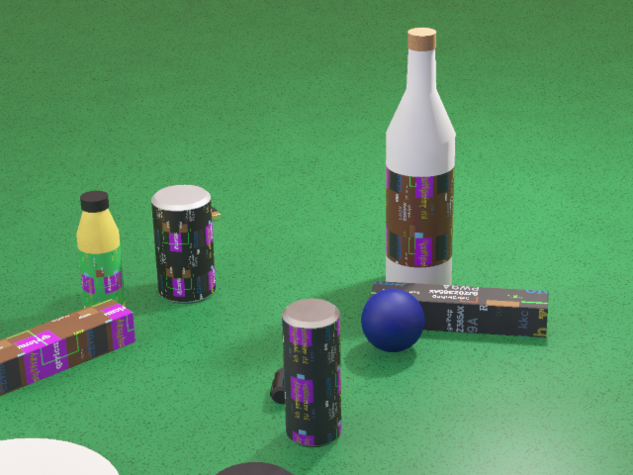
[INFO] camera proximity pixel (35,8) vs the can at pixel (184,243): the can at pixel (184,243)
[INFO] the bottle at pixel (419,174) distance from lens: 1.47m
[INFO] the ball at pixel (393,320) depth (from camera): 1.39m
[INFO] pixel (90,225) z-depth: 1.45m
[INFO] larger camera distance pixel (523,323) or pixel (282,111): pixel (282,111)
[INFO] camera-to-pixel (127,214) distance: 1.76m
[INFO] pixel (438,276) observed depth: 1.53m
